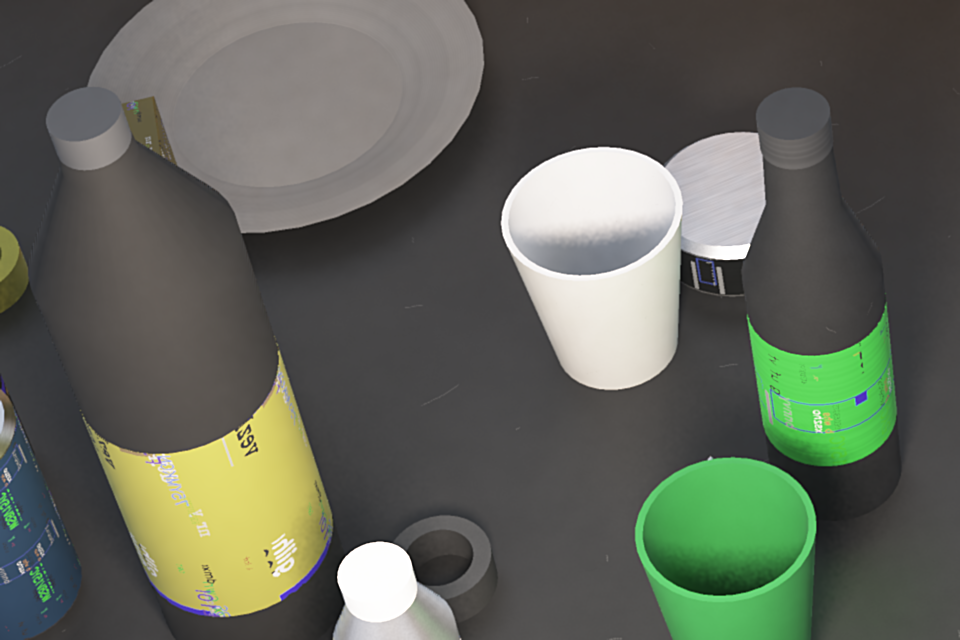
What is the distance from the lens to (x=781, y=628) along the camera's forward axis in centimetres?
126.5

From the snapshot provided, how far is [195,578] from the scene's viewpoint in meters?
1.33

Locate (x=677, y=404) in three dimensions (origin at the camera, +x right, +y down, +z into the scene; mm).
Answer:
(94, 40, 1443)

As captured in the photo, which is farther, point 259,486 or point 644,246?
point 644,246

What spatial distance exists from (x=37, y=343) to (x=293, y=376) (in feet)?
0.46

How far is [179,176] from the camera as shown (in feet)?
4.00

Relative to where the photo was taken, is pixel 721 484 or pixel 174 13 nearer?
pixel 721 484

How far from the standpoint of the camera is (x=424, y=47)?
63.87 inches

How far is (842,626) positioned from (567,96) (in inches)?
14.69

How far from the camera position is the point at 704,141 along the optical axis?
150.7 cm

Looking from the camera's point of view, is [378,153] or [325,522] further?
[378,153]

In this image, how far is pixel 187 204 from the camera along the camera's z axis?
121.4 cm

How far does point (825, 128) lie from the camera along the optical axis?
122.7cm

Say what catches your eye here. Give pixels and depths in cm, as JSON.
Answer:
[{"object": "cup", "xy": [594, 236], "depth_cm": 146.5}, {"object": "plate", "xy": [300, 95], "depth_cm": 162.2}]

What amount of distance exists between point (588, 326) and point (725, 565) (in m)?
0.15

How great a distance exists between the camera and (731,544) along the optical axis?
1316mm

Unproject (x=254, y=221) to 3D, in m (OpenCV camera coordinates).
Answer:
(-0.114, -0.050, 1.547)

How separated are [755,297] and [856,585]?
15.2cm
